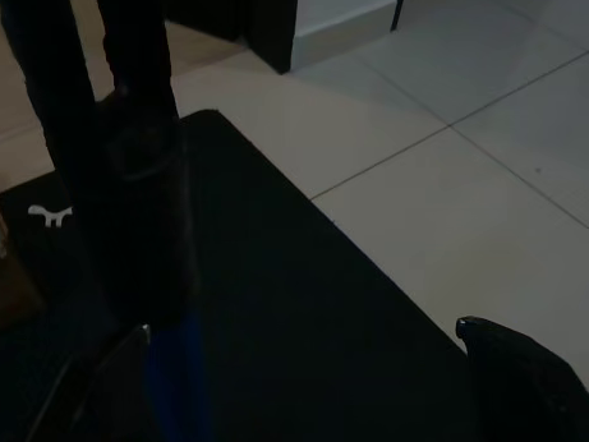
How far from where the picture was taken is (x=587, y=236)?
105.2 centimetres

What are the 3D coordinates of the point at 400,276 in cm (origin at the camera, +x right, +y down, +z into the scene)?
(18.4, 9.7, 92.7)

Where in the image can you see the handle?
(141, 198)

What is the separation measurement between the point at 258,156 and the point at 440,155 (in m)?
0.40

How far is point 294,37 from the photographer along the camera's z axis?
4.043 feet

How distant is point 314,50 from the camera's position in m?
1.31

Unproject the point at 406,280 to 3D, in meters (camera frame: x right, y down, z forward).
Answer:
(0.195, 0.103, 0.925)

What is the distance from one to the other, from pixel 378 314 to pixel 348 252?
13.2 centimetres

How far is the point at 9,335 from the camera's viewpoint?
0.74 m

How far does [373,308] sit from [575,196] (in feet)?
1.87

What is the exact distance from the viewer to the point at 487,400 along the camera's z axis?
9.7cm

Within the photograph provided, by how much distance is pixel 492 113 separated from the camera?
1.28 m

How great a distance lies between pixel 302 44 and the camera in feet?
4.15

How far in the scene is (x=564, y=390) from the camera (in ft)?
0.27

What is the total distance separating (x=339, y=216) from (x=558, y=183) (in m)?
0.50
